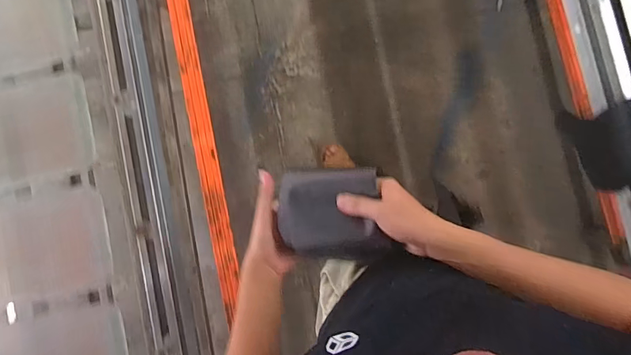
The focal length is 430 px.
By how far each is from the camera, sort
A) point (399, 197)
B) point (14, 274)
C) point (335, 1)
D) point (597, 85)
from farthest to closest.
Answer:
point (335, 1) > point (14, 274) > point (597, 85) > point (399, 197)

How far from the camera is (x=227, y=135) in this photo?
5.143 feet

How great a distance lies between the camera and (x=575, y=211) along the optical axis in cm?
136.1

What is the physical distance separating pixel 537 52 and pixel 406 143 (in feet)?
1.740

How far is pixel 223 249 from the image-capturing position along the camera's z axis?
104.9 centimetres

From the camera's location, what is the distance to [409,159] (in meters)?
1.478

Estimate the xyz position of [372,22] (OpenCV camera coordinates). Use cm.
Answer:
(20.4, -55.9, 154.8)

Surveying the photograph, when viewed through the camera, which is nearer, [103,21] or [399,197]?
[399,197]

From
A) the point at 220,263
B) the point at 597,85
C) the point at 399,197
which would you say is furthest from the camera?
the point at 220,263

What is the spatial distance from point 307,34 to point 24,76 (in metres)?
0.939

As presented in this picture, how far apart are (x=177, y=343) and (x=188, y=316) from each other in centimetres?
56.3

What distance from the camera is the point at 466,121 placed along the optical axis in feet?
4.704

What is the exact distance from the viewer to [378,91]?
150.1 centimetres

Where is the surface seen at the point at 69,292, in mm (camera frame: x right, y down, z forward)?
(-493, 231, 863)

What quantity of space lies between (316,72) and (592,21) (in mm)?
960

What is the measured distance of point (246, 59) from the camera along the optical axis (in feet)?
5.193

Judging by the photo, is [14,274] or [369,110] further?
[369,110]

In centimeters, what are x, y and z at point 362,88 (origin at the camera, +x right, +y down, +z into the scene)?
(16.5, -31.2, 150.9)

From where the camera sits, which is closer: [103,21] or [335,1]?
[103,21]

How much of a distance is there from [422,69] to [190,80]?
2.684 ft

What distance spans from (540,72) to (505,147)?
1.000ft

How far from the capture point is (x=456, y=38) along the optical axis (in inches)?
56.75

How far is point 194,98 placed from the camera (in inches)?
43.02
